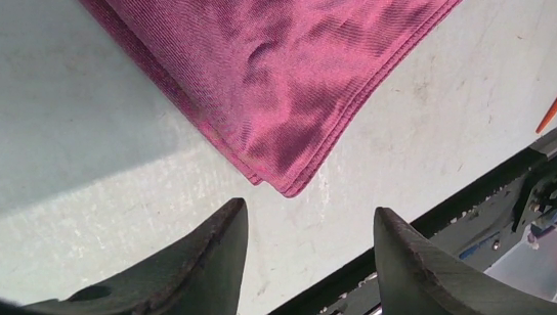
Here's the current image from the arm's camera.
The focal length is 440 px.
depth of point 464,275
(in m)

Point 464,275 is at a depth of 0.084 meters.

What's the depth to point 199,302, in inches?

Relative to the camera, point 199,302 sits at a depth of 3.5 inches.

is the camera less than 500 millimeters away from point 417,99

yep

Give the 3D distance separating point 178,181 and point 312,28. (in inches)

distance from point 178,181 to point 312,28 is roughly 3.0 inches

